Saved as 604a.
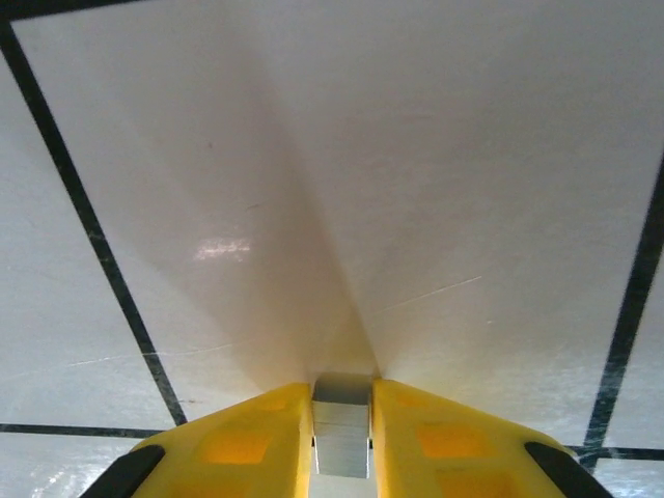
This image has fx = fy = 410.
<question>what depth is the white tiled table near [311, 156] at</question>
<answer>7cm</answer>
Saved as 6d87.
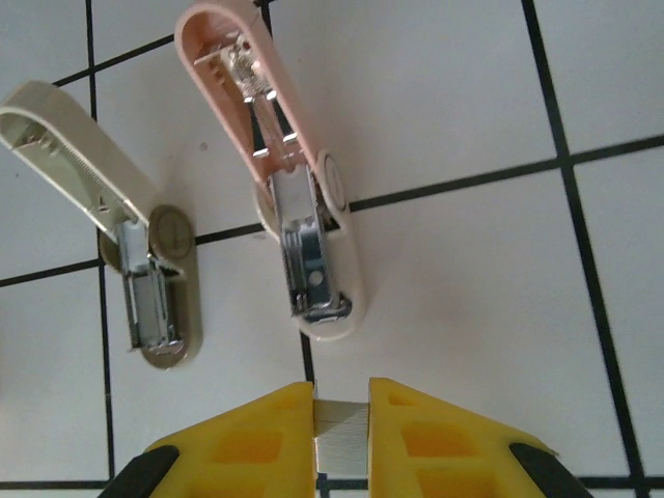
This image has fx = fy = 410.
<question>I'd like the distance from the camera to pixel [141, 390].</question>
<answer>18cm</answer>
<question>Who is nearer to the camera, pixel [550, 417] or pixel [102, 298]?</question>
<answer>pixel [550, 417]</answer>
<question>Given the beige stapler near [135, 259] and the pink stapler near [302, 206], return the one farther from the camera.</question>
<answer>the beige stapler</answer>
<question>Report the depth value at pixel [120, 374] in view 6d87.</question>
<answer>18cm</answer>
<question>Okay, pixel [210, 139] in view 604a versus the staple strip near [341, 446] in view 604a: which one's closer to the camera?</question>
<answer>pixel [210, 139] in view 604a</answer>
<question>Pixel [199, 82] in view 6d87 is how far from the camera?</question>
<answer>12cm</answer>
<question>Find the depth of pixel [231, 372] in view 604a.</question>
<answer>10cm</answer>
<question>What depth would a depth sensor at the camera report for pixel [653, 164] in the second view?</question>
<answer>13cm</answer>
